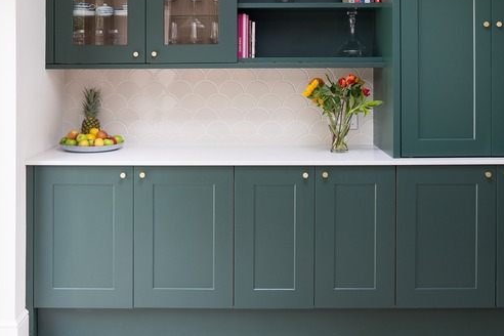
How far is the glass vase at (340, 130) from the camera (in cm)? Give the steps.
Opposite edges: (345, 102), (336, 153)
Real size ≈ 28.0 cm
Apparent size = √((345 − 336)² + (153 − 102)²) = 52 px
Focal length ≈ 570 px
Depth = focal length × real size ÷ apparent size = 570 × 28.0 ÷ 52 = 306.9 cm
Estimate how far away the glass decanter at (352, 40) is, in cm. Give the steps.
Opposite edges: (356, 9), (346, 56)
Real size ≈ 27.4 cm
Apparent size = √((356 − 346)² + (56 − 9)²) = 48 px
Depth = focal length × real size ÷ apparent size = 570 × 27.4 ÷ 48 = 325.4 cm
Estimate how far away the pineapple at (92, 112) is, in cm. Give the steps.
Opposite edges: (89, 87), (89, 132)
Real size ≈ 26.0 cm
Apparent size = 132 − 87 = 45 px
Depth = focal length × real size ÷ apparent size = 570 × 26.0 ÷ 45 = 329.3 cm
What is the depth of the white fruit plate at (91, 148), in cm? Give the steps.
Opposite edges: (60, 148), (123, 146)
Real size ≈ 33.4 cm
Apparent size = √((123 − 60)² + (148 − 146)²) = 63 px
Depth = focal length × real size ÷ apparent size = 570 × 33.4 ÷ 63 = 302.2 cm
